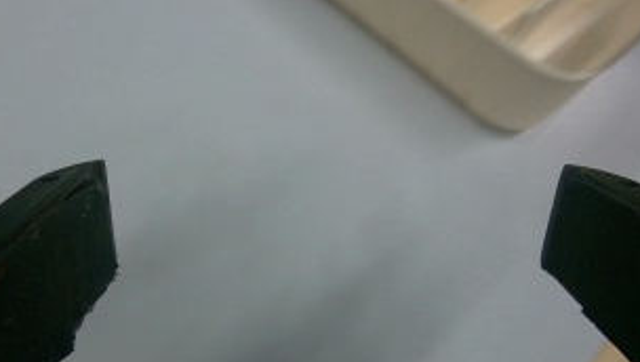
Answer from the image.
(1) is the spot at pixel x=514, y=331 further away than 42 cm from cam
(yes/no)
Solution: No.
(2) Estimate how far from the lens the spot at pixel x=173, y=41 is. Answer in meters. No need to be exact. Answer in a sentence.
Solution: The camera is separated from the spot at pixel x=173, y=41 by 0.24 m.
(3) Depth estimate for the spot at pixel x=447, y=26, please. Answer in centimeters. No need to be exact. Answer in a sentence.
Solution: Along the camera's viewing axis, the spot at pixel x=447, y=26 is 21 cm out.
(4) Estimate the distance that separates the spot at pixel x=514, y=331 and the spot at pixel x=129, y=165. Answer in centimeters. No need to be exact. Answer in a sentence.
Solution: The actual distance between the spot at pixel x=514, y=331 and the spot at pixel x=129, y=165 is close to 18 cm.
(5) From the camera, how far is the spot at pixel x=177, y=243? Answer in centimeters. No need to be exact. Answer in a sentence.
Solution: The distance from the camera to the spot at pixel x=177, y=243 is 18 cm.
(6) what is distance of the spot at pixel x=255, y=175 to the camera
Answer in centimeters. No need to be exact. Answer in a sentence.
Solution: Measured from the camera, the spot at pixel x=255, y=175 is 21 cm away.
